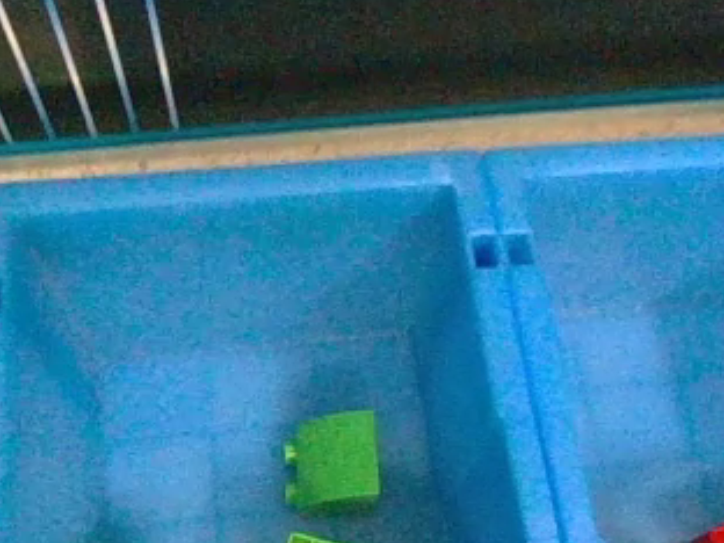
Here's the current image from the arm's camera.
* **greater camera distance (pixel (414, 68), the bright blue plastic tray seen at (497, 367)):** pixel (414, 68)
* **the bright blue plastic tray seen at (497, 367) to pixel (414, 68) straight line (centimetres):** 20.8
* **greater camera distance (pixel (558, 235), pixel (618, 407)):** pixel (618, 407)
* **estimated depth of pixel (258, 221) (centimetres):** 28.6
